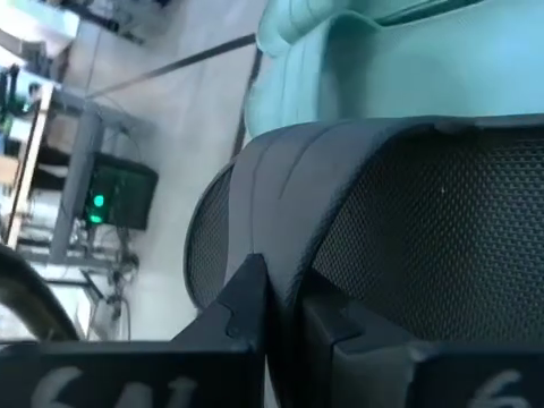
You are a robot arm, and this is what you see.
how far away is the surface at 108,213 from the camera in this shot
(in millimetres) 2516 millimetres
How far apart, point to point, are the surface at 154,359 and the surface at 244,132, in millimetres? 2056 millimetres
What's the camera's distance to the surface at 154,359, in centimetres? 3.3 centimetres
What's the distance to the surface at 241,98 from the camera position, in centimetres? 211.0 centimetres
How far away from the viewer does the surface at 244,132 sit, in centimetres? 204.2 centimetres
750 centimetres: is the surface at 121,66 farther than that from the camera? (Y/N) N
